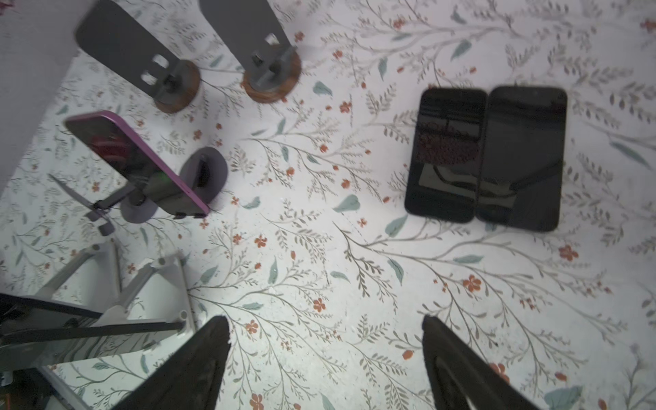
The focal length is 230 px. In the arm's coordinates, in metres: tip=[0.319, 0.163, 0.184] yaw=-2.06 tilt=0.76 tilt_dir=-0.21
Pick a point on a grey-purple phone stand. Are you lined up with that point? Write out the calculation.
Grey-purple phone stand: at (110, 36)
Spot straight below the gripper: (362, 287)
Offset right in the picture ≈ -0.290 m
Offset up in the picture ≈ 0.284 m
Picture right, in the arm's axes = (cos(yaw), sin(yaw)) = (cos(-2.06), sin(-2.06)) = (-0.470, -0.883)
Picture up, in the arm's axes = (-sin(yaw), cos(yaw)) = (0.883, -0.470)
Move = offset right × picture right + offset up × picture up = -0.290 × (-0.470, -0.883) + 0.284 × (0.883, -0.470) = (0.387, 0.123) m
Target = tip + move = (0.319, 0.163) + (0.387, 0.123) = (0.706, 0.286) m
Length of the move = √(0.387² + 0.123²) = 0.406 m
Lined up (within 0.02 m)? 0.406 ≥ 0.02, so no
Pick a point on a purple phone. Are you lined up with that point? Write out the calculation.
Purple phone: at (101, 128)
Spot straight below the gripper: (362, 287)
Offset right in the picture ≈ -0.224 m
Offset up in the picture ≈ 0.140 m
Picture right, in the arm's axes = (cos(yaw), sin(yaw)) = (cos(-2.06), sin(-2.06)) = (-0.470, -0.883)
Picture up, in the arm's axes = (-sin(yaw), cos(yaw)) = (0.883, -0.470)
Move = offset right × picture right + offset up × picture up = -0.224 × (-0.470, -0.883) + 0.140 × (0.883, -0.470) = (0.229, 0.132) m
Target = tip + move = (0.319, 0.163) + (0.229, 0.132) = (0.548, 0.295) m
Length of the move = √(0.229² + 0.132²) = 0.264 m
Lined up (within 0.02 m)? 0.264 ≥ 0.02, so no
